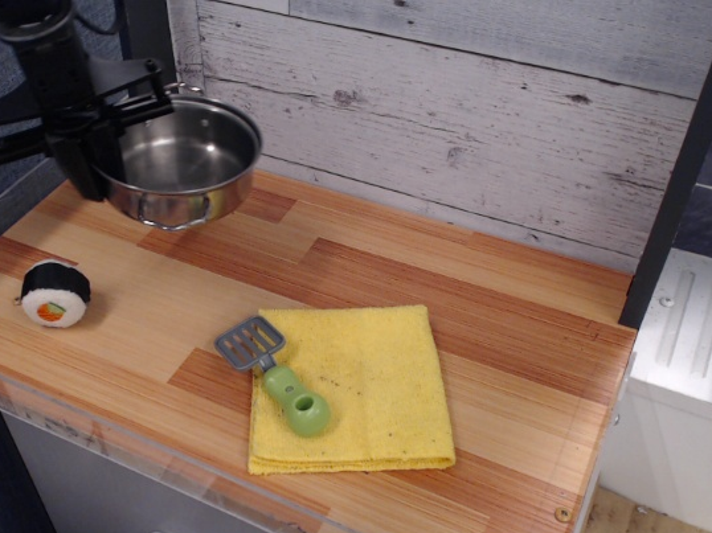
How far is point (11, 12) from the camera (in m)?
0.372
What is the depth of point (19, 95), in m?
0.423
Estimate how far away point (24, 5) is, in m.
0.369
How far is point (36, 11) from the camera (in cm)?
37.2
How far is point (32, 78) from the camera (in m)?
0.396
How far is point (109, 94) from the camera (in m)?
0.416
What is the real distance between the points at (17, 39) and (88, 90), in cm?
4.5
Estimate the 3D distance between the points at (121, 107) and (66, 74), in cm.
4.0
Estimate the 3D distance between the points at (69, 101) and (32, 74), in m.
0.023
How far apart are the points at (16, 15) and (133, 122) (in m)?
0.084
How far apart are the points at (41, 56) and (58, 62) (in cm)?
0.9
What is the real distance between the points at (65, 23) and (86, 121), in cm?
6.3
